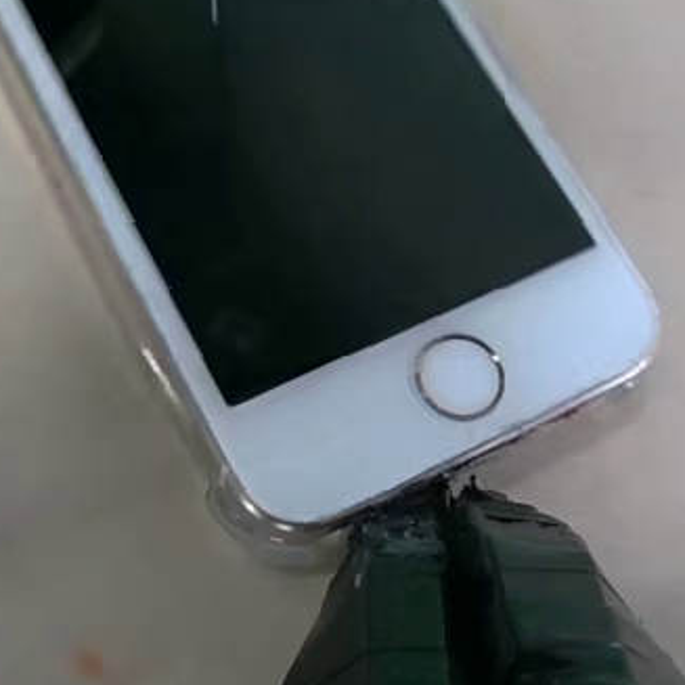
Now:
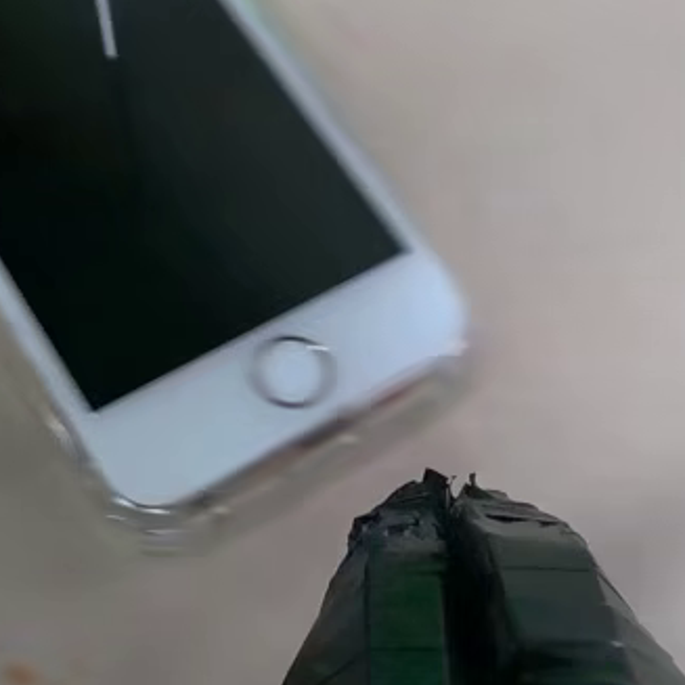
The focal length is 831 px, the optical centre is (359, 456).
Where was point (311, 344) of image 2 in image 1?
[482, 347]
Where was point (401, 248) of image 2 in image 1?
[588, 241]
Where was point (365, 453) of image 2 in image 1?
[520, 490]
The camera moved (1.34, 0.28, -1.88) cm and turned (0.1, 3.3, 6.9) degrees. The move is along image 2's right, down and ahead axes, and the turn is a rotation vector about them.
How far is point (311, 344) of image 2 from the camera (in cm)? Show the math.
Same point in image 1: (482, 347)
Lens distortion: small
Without the rotation = (482, 347) rotated by (-0.1, -3.3, -6.9) degrees = (420, 338)
Disparity in x = 420 − 311 = 109 px
Pixels from centre = 420 − 359 = 61 px
Depth = (focal length × move right − pixels from centre × move ahead) ÷ disparity = (831 × 1.34 − 61 × (-1.88)) ÷ 109 = (1113.54 − (-114.68)) ÷ 109 = 1228.22 ÷ 109 = 11.3 cm
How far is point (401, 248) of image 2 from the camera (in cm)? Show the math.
Same point in image 1: (588, 241)
Lens distortion: small
Without the rotation = (588, 241) rotated by (-0.1, -3.3, -6.9) degrees = (510, 223)
Disparity in x = 510 − 401 = 109 px
Pixels from centre = 510 − 359 = 151 px
Depth = (focal length × move right − pixels from centre × move ahead) ÷ disparity = (831 × 1.34 − 151 × (-1.88)) ÷ 109 = (1113.54 − (-283.88)) ÷ 109 = 1397.42 ÷ 109 = 12.8 cm
